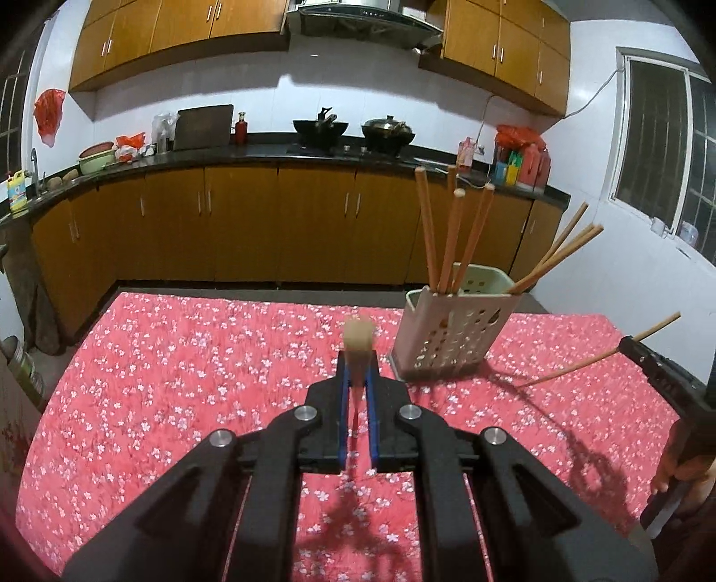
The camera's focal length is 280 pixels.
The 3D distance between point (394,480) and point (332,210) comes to 127cm.
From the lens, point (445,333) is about 30cm away.
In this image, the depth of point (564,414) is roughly 29cm.
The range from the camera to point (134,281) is 136cm.
